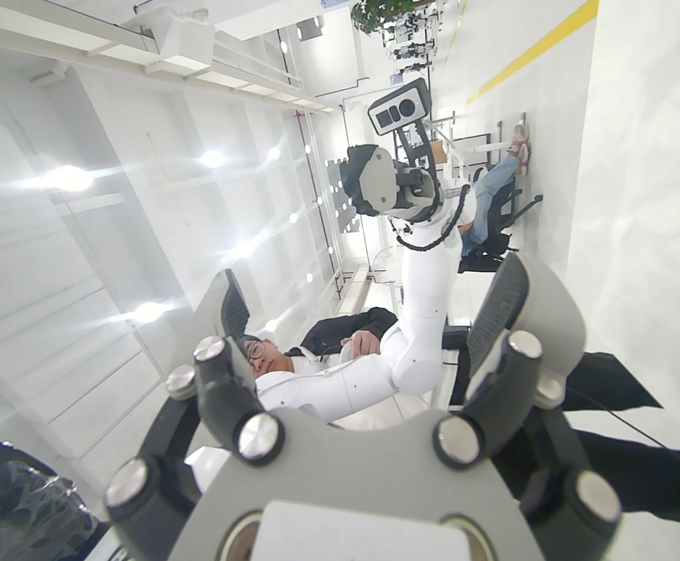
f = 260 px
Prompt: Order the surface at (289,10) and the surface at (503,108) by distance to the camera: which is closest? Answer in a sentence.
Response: Looking at the surface at (289,10) and the surface at (503,108), what sits nearer the lens is the surface at (503,108).

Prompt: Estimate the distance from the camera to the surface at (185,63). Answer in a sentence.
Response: From the lens, the surface at (185,63) is about 4.15 m away.

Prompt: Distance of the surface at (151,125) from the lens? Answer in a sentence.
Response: The distance between the camera and the surface at (151,125) comes out to 4.20 m.

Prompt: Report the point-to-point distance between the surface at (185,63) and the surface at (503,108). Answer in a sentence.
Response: The estimated distance from the surface at (503,108) to the surface at (185,63) is 4.93 m.

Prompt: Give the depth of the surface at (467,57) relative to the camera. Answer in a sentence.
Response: The surface at (467,57) has a depth from the camera of 3.56 m.

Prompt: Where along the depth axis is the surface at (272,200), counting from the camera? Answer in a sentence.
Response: The surface at (272,200) lies at roughly 5.97 m from the camera.

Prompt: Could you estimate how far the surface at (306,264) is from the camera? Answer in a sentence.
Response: The distance from the camera to the surface at (306,264) is 6.80 m.

